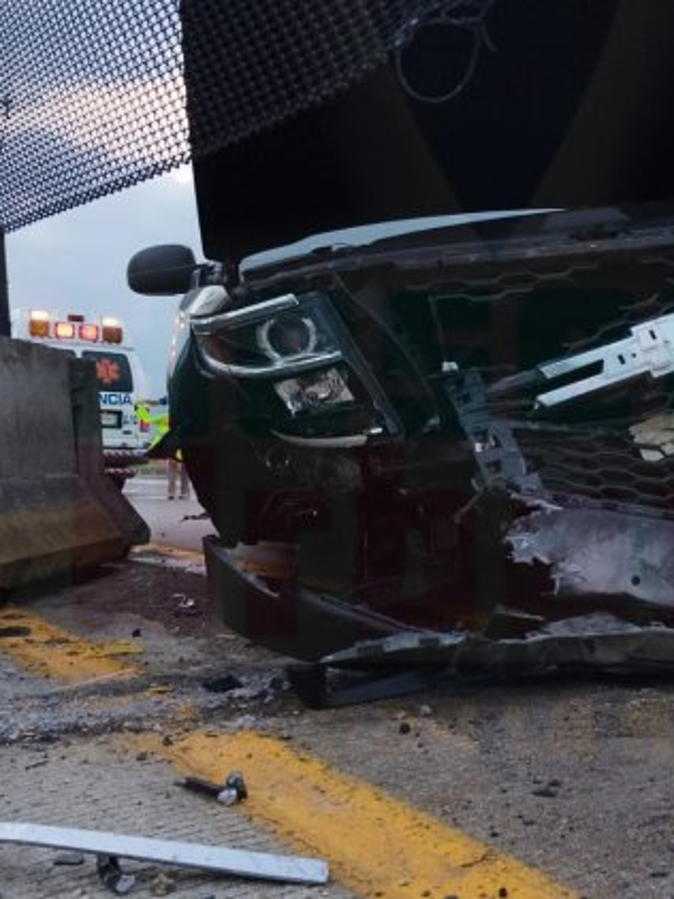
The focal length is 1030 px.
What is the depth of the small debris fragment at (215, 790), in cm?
216.0
